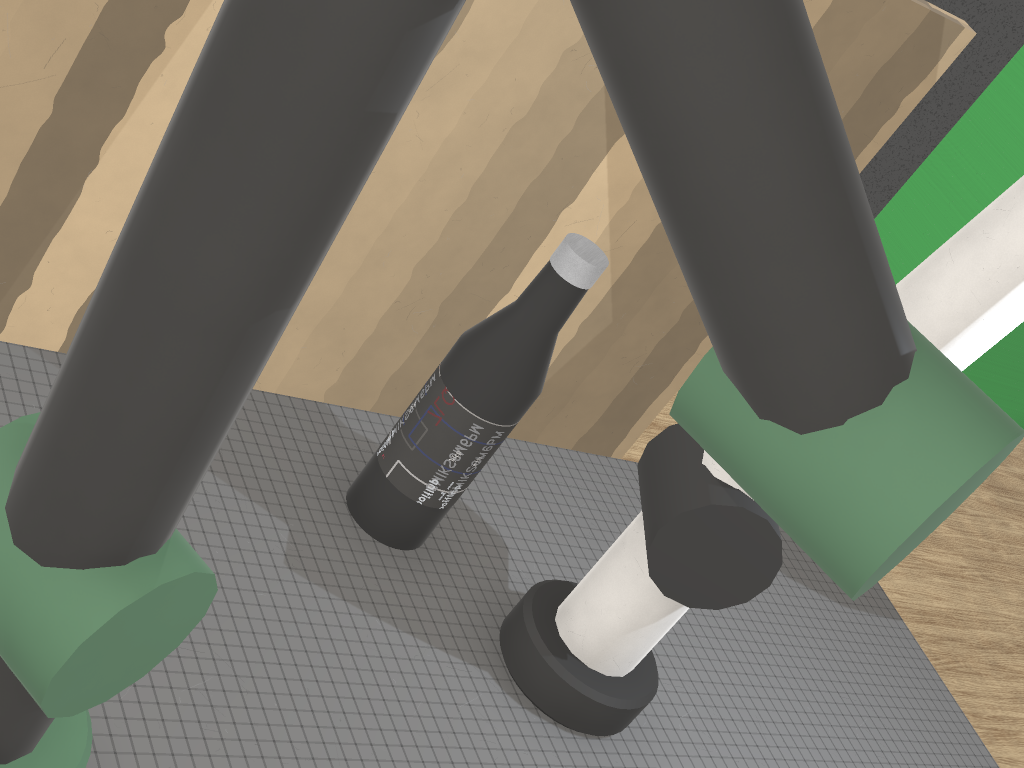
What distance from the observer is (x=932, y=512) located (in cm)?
56.0

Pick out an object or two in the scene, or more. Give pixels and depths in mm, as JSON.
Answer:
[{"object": "bottle", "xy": [470, 404], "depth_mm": 1000}]

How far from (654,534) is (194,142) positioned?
0.481m

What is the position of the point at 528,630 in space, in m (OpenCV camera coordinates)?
(0.010, 0.150, 1.021)

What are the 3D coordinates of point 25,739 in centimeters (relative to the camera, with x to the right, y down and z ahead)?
(-20.9, 15.3, 72.0)

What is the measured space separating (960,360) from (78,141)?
2.060 ft

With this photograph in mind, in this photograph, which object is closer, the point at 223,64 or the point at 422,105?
the point at 223,64

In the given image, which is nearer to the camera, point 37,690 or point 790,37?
point 790,37

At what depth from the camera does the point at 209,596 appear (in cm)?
70.5

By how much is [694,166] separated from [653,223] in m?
0.946

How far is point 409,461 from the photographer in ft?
3.372

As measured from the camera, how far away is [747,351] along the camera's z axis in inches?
22.18

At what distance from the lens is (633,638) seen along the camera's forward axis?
39.71 inches

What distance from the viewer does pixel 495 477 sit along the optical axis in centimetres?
118.9

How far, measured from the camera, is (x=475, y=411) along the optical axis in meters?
1.001

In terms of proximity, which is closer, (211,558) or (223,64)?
(223,64)

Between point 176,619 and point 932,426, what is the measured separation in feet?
1.054

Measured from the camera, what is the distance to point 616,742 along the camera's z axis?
3.419 feet
